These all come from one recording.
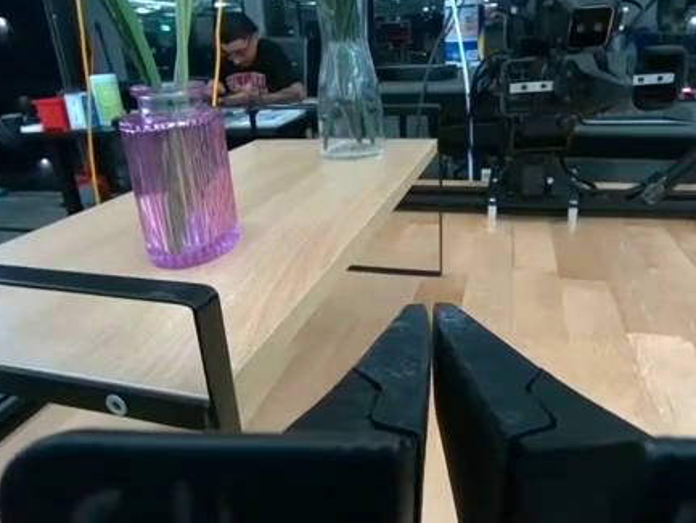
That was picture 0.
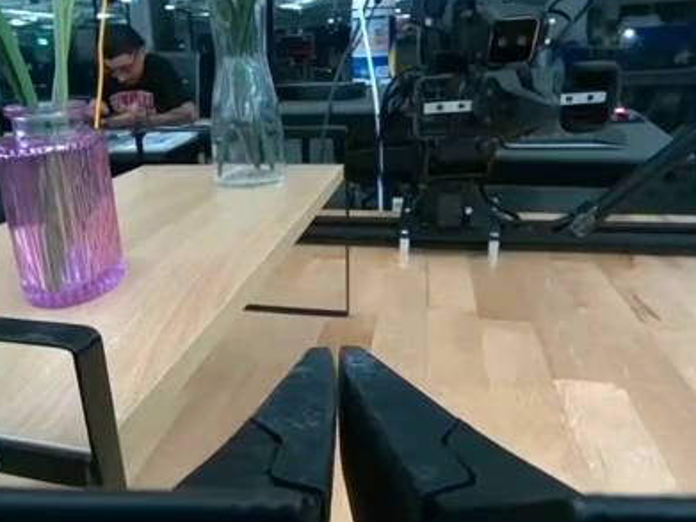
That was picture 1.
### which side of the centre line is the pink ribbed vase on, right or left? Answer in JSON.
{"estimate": "left"}

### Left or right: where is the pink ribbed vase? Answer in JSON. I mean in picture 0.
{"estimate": "left"}

